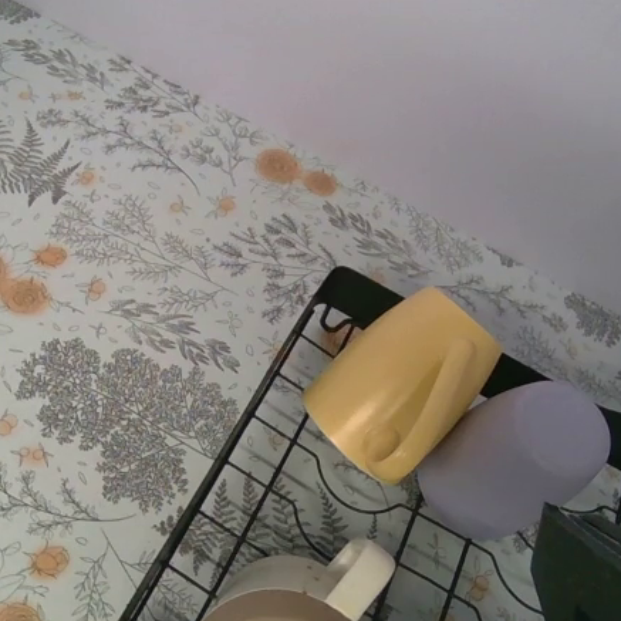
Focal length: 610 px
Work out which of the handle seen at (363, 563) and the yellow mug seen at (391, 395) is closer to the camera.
the handle

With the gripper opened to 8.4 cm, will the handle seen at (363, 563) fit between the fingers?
yep

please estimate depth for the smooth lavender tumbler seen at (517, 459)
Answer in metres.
roughly 0.309 m

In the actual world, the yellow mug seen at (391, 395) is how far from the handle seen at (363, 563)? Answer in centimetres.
roughly 9.4 cm

